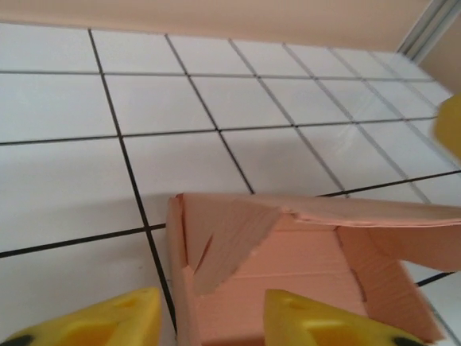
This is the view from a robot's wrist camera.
lateral gap from the fingertips to the paper box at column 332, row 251:
Right 102 millimeters.
